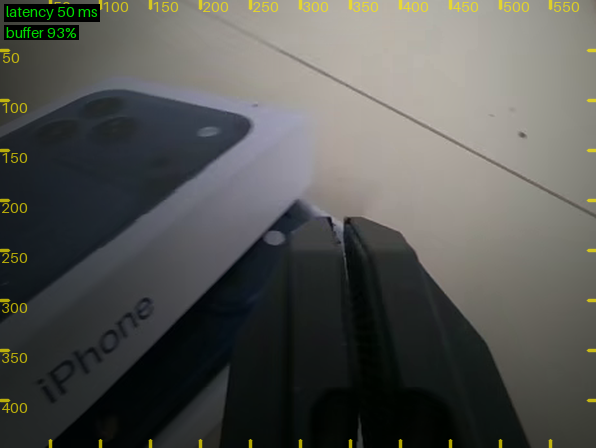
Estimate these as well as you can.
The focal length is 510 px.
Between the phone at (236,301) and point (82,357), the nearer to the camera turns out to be point (82,357).
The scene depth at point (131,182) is 0.131m.
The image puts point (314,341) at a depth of 0.062m.
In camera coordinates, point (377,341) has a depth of 0.065m.
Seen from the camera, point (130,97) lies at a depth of 0.175m.
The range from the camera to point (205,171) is 0.135m.
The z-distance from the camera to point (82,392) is 0.107m.
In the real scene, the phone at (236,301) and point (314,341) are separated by 0.073m, point to point.
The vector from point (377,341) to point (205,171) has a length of 0.083m.
